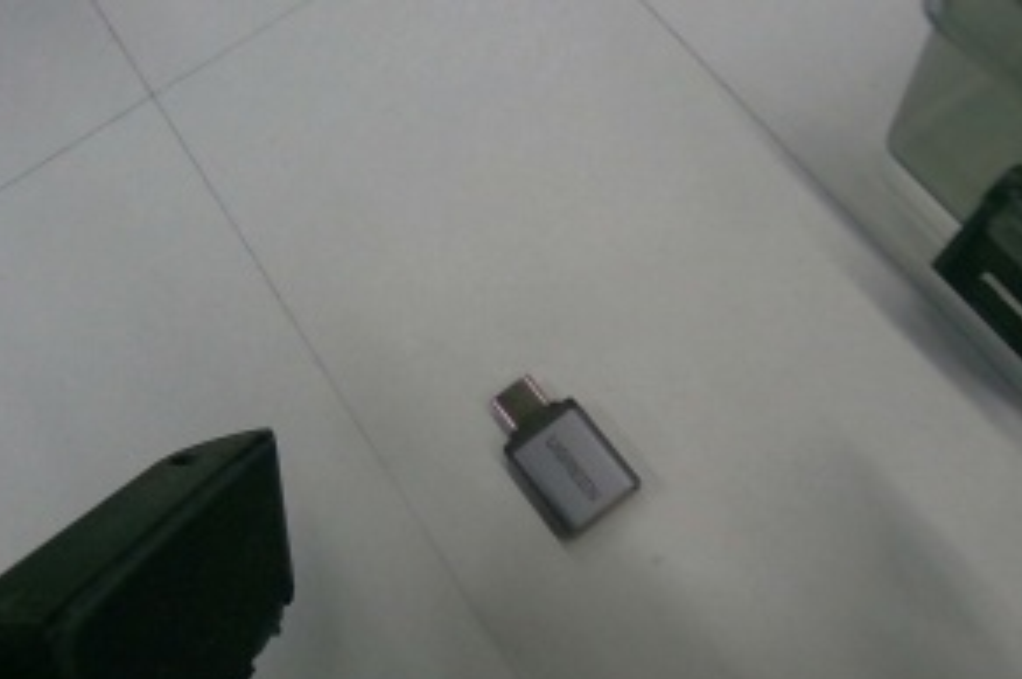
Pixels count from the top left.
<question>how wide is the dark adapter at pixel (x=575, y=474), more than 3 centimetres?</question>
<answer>No.</answer>
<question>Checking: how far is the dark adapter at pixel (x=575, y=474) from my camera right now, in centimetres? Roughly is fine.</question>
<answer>Approximately 12 centimetres.</answer>
